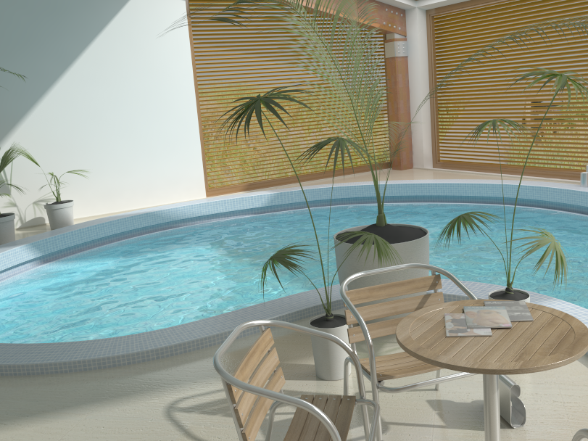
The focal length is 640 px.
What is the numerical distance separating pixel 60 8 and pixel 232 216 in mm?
4044

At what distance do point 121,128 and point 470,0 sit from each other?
20.7 ft

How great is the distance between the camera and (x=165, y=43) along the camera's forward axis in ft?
33.8

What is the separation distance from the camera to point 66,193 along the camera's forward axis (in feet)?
32.3

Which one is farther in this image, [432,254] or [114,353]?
[432,254]

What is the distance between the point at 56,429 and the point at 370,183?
791 cm

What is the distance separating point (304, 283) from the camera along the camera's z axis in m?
6.58

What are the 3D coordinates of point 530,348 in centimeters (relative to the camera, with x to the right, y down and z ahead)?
(82, 44, 222)

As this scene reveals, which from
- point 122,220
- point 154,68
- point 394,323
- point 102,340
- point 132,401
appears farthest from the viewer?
point 154,68

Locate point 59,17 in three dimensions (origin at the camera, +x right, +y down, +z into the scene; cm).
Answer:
(-345, -300, 948)

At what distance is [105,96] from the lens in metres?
9.95

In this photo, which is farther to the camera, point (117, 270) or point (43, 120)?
point (43, 120)

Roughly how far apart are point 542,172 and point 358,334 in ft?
26.8

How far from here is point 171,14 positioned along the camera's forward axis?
33.8 ft

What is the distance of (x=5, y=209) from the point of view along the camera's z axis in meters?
9.46

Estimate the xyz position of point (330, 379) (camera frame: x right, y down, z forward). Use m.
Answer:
(0.21, 0.92, 3.74)

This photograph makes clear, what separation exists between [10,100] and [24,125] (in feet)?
1.31

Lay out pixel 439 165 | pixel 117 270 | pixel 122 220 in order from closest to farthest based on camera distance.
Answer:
1. pixel 117 270
2. pixel 122 220
3. pixel 439 165

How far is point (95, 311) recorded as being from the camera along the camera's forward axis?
624cm

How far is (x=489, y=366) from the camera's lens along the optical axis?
211cm

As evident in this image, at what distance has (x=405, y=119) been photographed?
12.5 metres

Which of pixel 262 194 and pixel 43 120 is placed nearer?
pixel 43 120

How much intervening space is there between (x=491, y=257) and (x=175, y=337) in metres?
3.90
